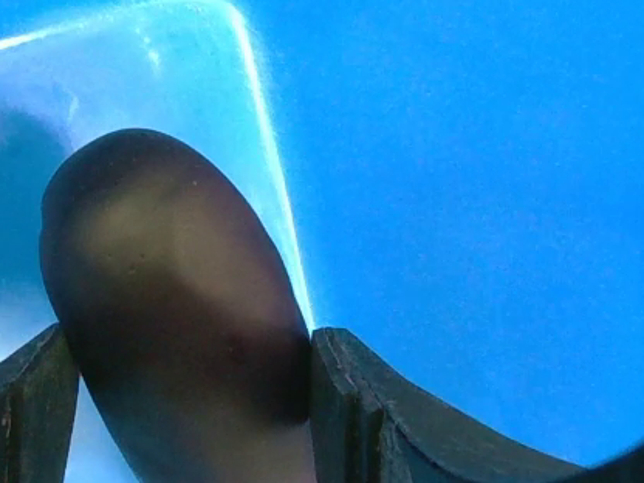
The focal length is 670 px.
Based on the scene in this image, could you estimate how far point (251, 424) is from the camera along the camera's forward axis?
136mm

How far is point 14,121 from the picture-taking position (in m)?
0.169

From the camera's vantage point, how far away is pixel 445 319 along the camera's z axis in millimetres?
193

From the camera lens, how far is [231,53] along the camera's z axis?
0.200 metres

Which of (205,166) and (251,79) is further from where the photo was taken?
(251,79)

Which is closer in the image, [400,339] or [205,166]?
[205,166]

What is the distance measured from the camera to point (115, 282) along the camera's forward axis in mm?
119

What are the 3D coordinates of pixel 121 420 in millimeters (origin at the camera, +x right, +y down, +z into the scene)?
(-42, 37, 135)

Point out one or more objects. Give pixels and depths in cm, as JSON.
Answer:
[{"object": "eggplant", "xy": [180, 285], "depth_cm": 12.1}]

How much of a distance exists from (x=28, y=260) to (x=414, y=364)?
119 millimetres

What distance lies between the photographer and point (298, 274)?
229mm

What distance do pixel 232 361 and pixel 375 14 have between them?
0.093 m

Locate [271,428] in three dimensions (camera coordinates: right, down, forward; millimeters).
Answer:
(-11, 39, 139)

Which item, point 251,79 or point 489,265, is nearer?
point 489,265

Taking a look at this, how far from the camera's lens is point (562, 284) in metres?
0.161

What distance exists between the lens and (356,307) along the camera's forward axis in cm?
22.1

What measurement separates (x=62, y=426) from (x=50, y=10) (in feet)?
0.351

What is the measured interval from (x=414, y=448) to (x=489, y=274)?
0.341ft
